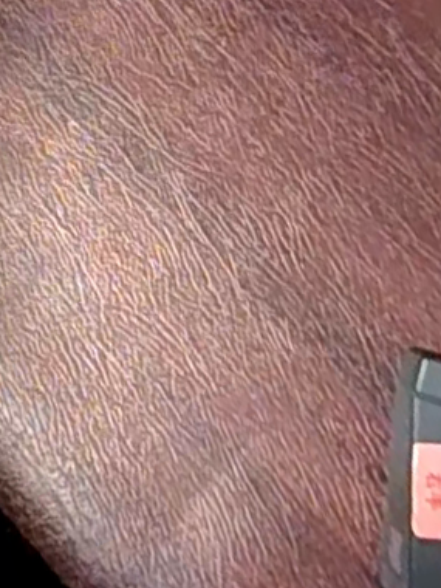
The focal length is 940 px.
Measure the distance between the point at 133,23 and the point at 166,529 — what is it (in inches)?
7.22

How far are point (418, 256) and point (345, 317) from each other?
0.033 metres

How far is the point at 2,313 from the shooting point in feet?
1.089

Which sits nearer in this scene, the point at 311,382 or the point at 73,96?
the point at 311,382

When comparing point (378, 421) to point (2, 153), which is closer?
point (378, 421)

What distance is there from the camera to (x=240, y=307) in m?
0.324

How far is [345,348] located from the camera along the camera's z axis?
31.7 centimetres

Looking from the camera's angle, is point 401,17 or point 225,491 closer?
point 225,491

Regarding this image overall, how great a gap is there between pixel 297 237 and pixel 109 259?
67 millimetres

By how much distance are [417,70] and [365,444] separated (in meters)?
0.136

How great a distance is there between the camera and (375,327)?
31.7cm

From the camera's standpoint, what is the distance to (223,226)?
331mm

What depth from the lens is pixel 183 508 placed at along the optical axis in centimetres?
31.1

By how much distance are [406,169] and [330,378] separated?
0.078m

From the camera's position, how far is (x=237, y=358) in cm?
31.9

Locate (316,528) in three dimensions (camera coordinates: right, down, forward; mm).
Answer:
(30, 73, 305)

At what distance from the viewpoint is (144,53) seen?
350mm

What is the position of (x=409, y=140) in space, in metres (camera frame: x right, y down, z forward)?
(0.068, -0.055, 0.330)

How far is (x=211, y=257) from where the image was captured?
1.080ft

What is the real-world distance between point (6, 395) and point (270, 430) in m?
0.089

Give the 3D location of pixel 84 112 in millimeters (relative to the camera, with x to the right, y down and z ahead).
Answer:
(-51, -68, 347)
